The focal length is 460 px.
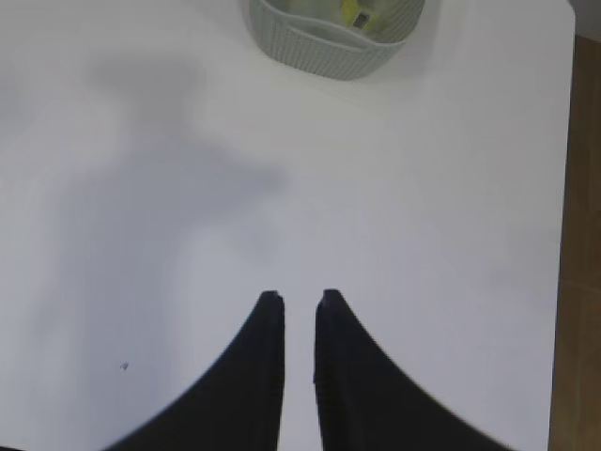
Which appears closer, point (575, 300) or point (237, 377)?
point (237, 377)

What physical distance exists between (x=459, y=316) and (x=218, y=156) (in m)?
0.275

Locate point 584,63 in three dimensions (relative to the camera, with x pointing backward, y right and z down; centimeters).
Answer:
(-153.4, 93.0, -47.6)

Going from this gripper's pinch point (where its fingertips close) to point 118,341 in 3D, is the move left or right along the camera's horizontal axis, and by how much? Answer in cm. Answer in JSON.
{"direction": "left", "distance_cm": 15.0}

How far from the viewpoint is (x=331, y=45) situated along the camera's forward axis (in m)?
0.389

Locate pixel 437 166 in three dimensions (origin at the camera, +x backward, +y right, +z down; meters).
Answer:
(-0.474, 0.138, -0.042)

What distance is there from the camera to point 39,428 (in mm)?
357

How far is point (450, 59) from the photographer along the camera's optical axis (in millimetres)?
506

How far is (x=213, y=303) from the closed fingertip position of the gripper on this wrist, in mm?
296

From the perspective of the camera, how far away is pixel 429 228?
0.457 metres

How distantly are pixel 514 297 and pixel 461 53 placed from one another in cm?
26.6

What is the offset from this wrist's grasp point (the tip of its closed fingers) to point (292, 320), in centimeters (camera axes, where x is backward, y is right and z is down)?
(-29.0, -0.8, 7.5)

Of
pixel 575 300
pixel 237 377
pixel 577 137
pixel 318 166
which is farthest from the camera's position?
pixel 577 137

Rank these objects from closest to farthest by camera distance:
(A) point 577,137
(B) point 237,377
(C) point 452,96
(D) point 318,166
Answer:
(B) point 237,377 < (D) point 318,166 < (C) point 452,96 < (A) point 577,137

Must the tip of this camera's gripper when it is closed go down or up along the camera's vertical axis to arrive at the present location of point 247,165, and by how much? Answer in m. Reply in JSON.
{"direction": "up", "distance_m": 0.065}

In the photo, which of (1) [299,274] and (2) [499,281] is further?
(2) [499,281]

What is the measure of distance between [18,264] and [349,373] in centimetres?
38.6

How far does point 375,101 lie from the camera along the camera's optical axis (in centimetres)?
47.7

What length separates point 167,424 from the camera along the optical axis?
0.064 metres

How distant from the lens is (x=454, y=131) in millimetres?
487

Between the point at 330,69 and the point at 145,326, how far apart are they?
281mm

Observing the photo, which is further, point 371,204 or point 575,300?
point 575,300

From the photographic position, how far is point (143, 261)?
0.399m

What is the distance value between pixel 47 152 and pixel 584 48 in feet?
5.572

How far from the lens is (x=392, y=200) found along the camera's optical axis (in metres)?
0.456

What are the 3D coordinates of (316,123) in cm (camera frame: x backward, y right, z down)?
(-45.9, 1.4, -8.4)

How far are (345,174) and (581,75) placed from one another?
4.712 feet
